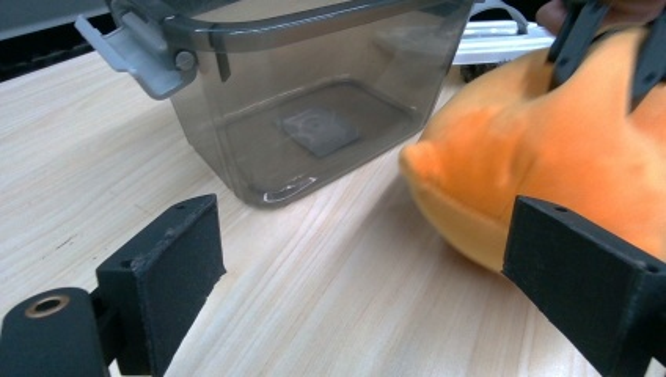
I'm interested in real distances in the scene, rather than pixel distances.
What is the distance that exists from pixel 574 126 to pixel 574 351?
0.122m

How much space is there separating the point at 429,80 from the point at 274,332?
214 millimetres

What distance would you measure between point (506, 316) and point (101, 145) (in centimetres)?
32.7

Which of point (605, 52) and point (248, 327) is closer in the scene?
point (605, 52)

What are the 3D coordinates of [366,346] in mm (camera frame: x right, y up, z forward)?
(17, -82, 176)

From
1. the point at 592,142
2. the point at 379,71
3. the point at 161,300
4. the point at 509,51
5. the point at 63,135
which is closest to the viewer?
the point at 161,300

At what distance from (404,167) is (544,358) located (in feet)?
0.404

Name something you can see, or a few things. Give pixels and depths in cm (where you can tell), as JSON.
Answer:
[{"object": "plush toy", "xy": [541, 157], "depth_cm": 13.6}, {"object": "clear brown plastic container", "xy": [314, 95]}]

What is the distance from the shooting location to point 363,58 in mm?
200

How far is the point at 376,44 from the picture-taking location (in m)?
0.199

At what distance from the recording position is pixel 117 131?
11.87 inches

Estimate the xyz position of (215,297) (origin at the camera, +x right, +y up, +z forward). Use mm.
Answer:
(-66, -62, 192)

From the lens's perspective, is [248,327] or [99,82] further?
[99,82]

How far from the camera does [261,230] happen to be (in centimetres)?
22.8

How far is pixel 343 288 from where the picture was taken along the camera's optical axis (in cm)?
19.9

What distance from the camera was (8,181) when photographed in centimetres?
25.3

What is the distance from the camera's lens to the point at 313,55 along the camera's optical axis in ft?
0.569

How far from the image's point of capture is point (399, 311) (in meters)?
0.190
